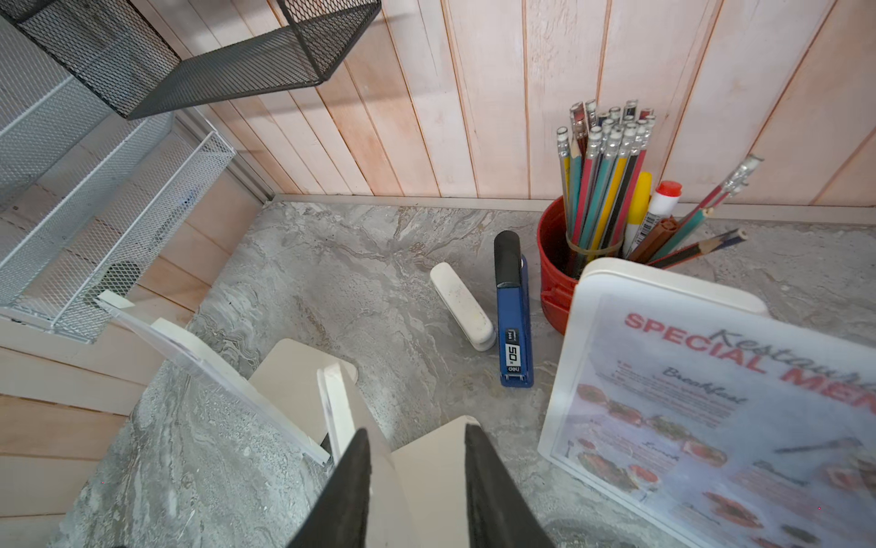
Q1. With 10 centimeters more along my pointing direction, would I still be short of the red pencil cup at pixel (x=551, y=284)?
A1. Yes.

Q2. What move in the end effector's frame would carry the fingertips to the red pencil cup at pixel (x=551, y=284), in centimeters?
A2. Right 11.4 centimeters; down 4.4 centimeters; forward 17.5 centimeters.

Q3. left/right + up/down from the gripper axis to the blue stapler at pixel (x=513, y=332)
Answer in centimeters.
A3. Right 9.1 centimeters; down 10.0 centimeters.

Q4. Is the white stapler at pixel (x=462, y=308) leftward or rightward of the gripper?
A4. Right.

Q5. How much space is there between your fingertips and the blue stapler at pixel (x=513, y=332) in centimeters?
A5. Roughly 23.0 centimeters.

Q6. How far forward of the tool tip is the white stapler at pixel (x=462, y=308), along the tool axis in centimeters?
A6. Roughly 22.6 centimeters.

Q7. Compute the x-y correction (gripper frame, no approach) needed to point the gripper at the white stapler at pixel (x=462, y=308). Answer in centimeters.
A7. Right 4.5 centimeters; down 10.0 centimeters.

